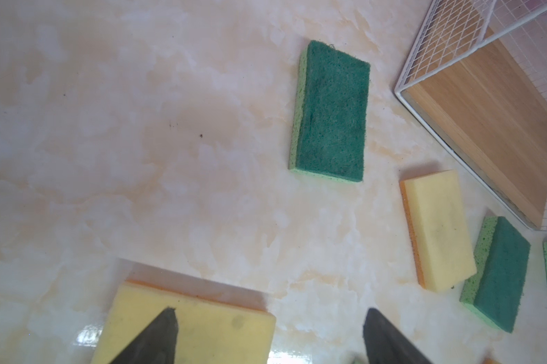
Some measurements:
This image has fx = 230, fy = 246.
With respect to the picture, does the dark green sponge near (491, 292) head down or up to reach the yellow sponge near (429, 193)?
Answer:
up
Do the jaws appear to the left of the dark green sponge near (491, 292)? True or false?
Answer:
true
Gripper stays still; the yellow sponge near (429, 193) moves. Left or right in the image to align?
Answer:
left
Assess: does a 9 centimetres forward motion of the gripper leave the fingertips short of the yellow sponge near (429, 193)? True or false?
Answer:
true
